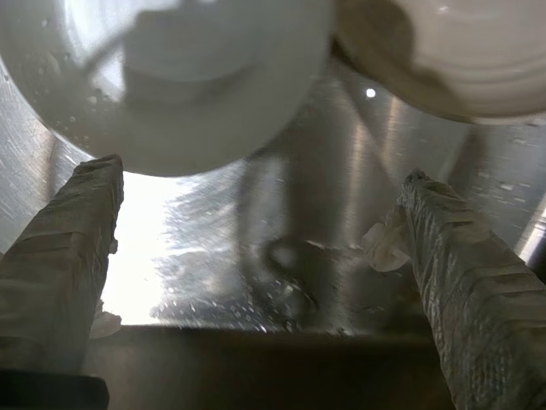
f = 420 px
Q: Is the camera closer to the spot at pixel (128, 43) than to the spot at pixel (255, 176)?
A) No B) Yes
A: B) Yes
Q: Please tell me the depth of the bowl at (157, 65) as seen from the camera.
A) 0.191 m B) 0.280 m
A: A) 0.191 m
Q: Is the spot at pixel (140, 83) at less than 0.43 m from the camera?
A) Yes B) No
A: A) Yes
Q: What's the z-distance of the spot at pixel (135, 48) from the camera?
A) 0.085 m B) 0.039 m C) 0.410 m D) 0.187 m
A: D) 0.187 m
